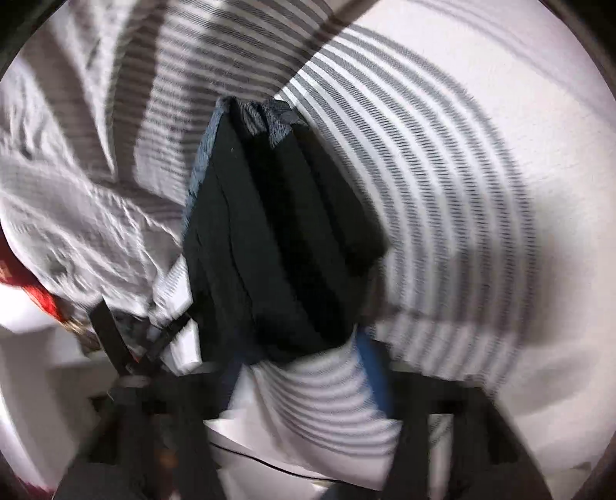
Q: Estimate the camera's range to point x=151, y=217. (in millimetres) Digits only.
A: 312
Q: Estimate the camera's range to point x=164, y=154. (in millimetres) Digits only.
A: 227
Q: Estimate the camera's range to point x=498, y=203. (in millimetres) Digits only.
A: 91
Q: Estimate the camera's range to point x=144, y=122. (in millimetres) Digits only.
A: 177
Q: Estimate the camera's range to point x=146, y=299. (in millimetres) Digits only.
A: 560
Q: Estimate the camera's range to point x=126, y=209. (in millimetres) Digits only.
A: 286
